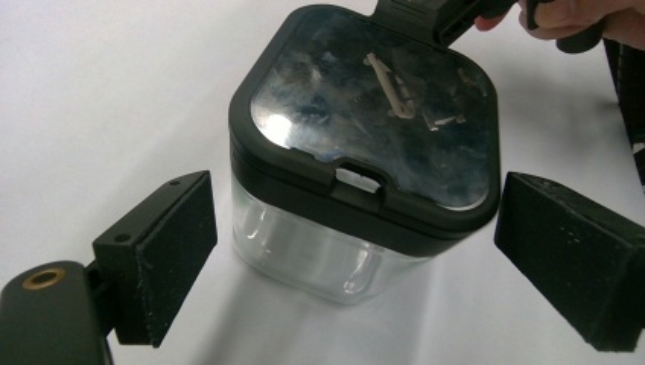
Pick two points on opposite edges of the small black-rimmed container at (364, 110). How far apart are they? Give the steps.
Real size ≈ 7.3 cm
Edges: (232, 158), (498, 149)
Size in the image = √((498 - 232)² + (158 - 149)²) = 266 px
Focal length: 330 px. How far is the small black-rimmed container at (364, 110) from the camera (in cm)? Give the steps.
Depth = focal length · real size / size in the image = 330 · 7.3 / 266 = 9.1 cm
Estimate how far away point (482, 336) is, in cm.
15.2
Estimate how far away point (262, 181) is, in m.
0.081
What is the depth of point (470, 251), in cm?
17.6
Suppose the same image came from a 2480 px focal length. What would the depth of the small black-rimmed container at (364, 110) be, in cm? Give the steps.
Depth = focal length · real size / size in the image = 2480 · 7.3 / 266 = 68.1 cm
